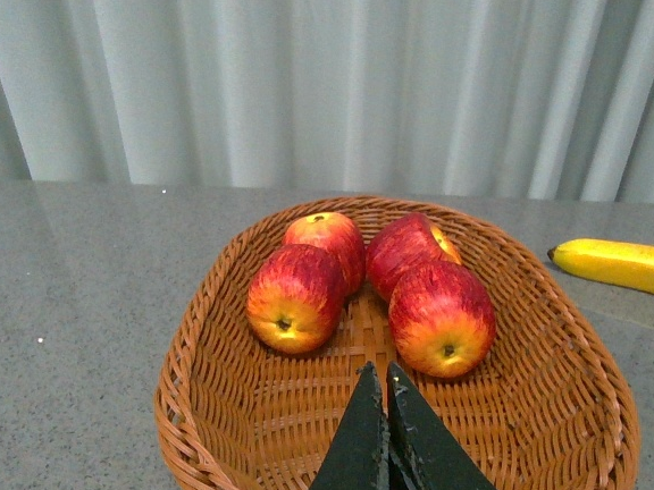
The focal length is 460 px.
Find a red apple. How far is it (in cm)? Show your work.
Pixel: (333, 233)
Opposite edges: (301, 218), (365, 270)
Apparent size = √((365 − 301)² + (270 − 218)²) = 82 px
Physical size ≈ 6.4 cm
Depth = focal length × physical size ÷ apparent size = 460 × 6.4 ÷ 82 = 35.9 cm
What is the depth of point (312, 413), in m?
0.266
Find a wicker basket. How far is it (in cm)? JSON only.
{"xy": [249, 414], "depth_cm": 26.1}
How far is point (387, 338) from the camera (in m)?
0.333
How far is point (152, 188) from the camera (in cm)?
62.3
